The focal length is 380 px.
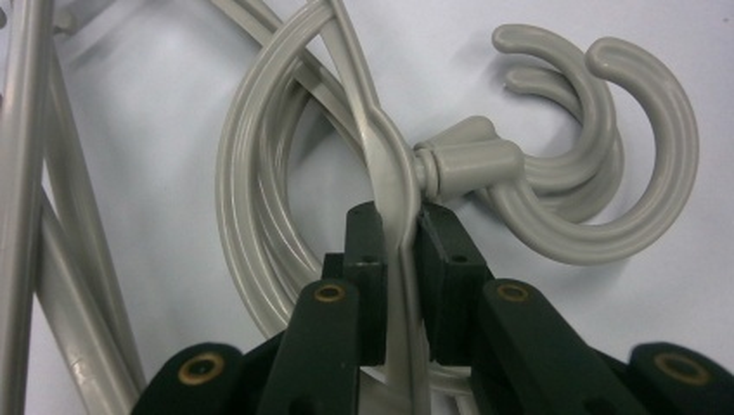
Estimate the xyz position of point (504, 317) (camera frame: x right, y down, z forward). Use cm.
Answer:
(2.3, 1.8, 6.3)

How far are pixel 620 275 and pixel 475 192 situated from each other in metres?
0.06

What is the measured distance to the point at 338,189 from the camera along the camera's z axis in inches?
5.38

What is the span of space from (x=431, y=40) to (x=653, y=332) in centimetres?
13.6

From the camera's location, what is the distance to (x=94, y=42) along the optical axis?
15.3cm

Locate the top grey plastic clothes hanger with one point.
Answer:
[393,187]

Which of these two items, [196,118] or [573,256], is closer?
[573,256]

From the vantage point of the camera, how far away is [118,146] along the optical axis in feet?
0.46

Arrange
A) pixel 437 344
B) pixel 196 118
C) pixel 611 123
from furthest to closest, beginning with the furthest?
pixel 196 118 > pixel 611 123 > pixel 437 344

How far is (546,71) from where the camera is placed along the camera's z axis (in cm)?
14.8

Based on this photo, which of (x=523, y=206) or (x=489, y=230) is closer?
(x=523, y=206)

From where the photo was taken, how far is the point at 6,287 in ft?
0.27

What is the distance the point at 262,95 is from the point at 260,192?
27 millimetres

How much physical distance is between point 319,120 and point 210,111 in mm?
44

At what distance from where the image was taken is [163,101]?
146 millimetres

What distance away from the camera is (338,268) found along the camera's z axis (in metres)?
0.09

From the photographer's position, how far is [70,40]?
0.15 metres

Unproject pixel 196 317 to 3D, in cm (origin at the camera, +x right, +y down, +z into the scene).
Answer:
(-5.6, 3.6, 12.4)
